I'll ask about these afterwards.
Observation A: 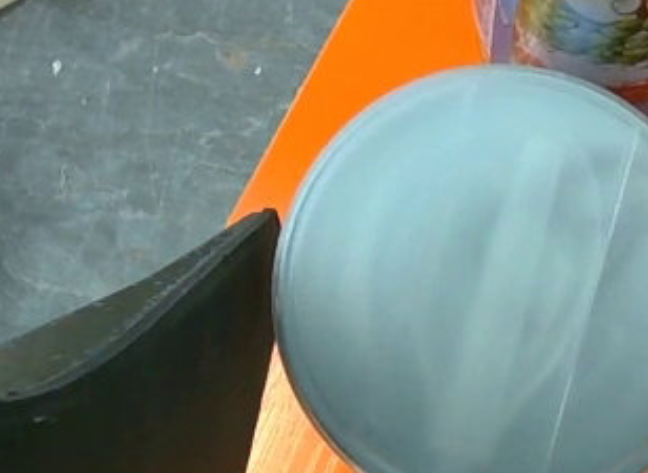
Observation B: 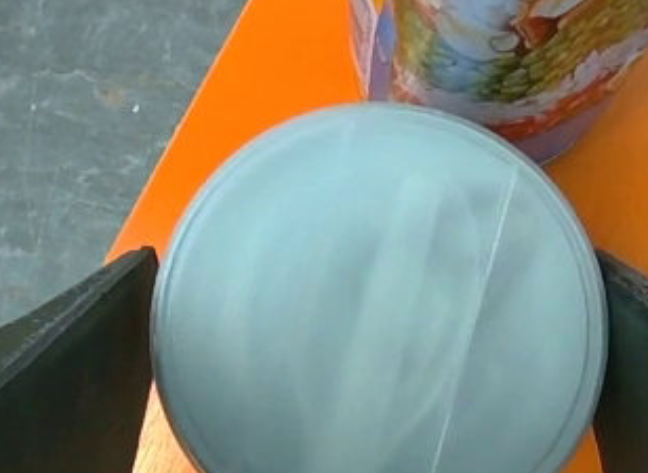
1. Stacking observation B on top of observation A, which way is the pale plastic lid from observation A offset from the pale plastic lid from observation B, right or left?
right
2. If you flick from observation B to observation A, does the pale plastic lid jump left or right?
right
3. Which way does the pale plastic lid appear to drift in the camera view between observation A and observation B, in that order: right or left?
left
